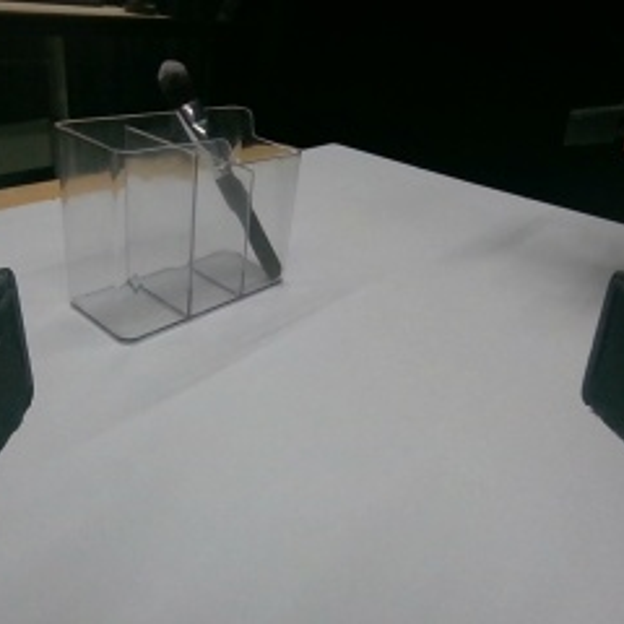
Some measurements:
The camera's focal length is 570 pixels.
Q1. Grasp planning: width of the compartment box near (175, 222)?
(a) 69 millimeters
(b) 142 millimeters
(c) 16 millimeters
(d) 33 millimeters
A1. b

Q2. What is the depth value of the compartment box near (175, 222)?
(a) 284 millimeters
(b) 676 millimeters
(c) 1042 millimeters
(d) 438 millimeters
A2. a

